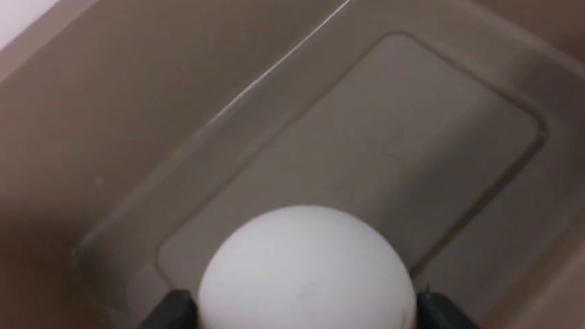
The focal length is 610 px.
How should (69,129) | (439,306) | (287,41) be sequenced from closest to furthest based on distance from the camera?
(439,306) < (69,129) < (287,41)

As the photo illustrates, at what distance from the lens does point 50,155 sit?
283 millimetres

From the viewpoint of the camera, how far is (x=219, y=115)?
0.34 m

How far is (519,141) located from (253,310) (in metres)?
0.22

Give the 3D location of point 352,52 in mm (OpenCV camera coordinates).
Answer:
(32, -60, 333)

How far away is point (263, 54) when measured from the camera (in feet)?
1.10

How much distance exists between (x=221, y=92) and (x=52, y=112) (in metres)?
0.09

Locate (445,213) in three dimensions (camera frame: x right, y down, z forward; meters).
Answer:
(0.069, 0.022, 0.279)

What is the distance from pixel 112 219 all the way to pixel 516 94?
21.2cm

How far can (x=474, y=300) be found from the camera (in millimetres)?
257

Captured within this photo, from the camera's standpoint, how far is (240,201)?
0.31m

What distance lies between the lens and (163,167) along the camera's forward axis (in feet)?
1.08

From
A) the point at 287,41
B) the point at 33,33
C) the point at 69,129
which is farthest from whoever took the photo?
the point at 287,41

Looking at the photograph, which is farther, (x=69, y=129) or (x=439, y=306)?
(x=69, y=129)

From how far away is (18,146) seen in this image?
10.62 inches

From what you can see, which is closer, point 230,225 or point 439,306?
point 439,306

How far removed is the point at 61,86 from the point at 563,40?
0.23m

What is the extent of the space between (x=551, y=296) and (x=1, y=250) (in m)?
0.23

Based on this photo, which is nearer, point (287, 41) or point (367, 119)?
point (367, 119)

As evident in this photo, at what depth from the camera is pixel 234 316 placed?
102 mm

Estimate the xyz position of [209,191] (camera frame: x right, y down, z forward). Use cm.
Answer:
(-4.3, 1.4, 31.5)

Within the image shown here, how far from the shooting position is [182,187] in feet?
1.05

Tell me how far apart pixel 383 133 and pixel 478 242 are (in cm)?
7.2
